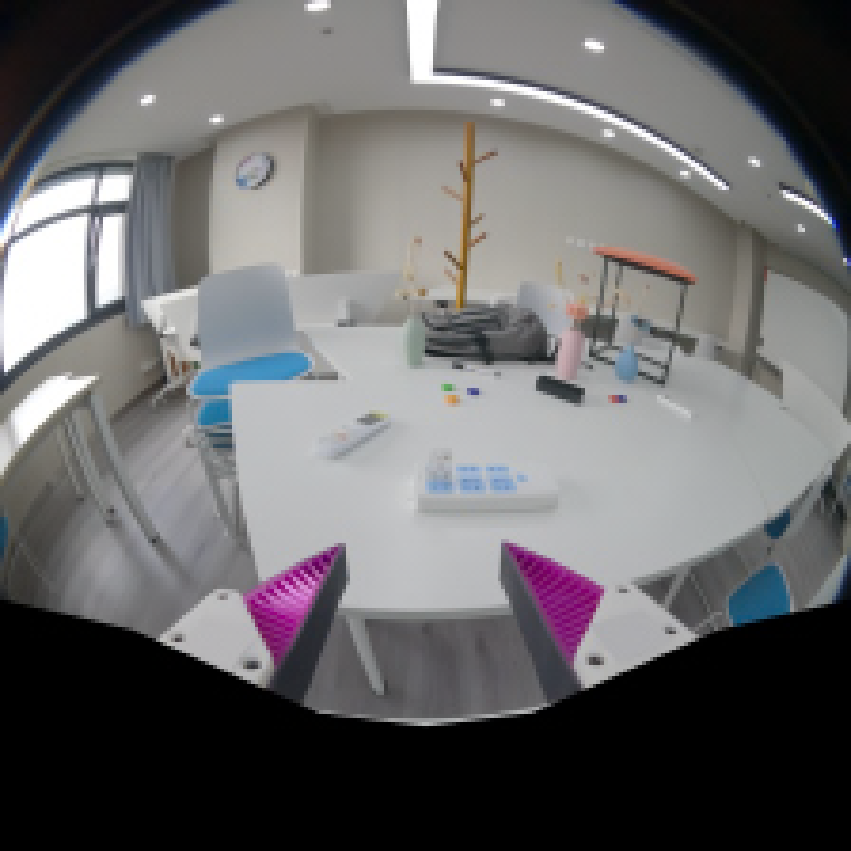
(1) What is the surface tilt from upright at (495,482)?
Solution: 89 degrees
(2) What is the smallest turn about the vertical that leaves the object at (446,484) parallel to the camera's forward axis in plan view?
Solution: 88 degrees
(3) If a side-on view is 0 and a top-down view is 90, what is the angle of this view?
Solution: 30 degrees
